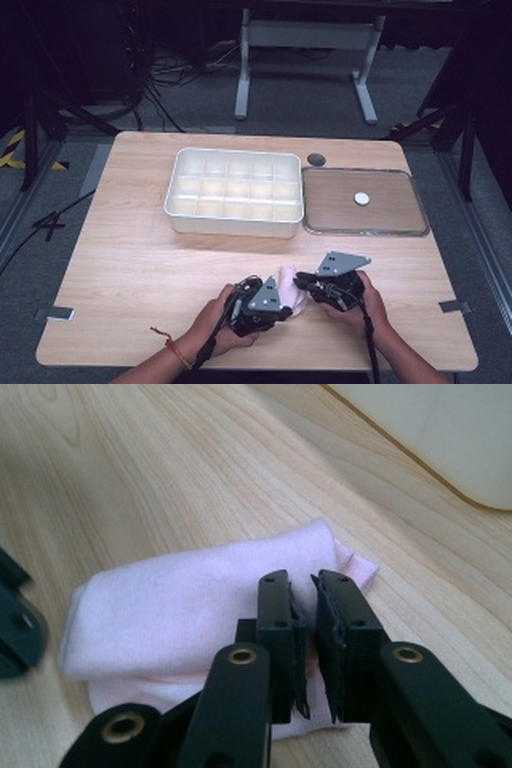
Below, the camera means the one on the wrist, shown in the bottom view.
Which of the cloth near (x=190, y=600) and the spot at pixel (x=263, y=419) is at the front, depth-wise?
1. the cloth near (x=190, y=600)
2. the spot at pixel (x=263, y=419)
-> 1
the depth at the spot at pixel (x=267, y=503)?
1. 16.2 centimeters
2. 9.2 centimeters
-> 1
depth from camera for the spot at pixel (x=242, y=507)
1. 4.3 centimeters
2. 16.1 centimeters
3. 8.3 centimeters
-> 2
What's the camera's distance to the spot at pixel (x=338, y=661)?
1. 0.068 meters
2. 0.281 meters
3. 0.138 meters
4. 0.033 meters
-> 1
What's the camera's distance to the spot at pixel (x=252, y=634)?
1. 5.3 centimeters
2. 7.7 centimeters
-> 2
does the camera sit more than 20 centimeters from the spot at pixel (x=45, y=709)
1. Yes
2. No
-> 2
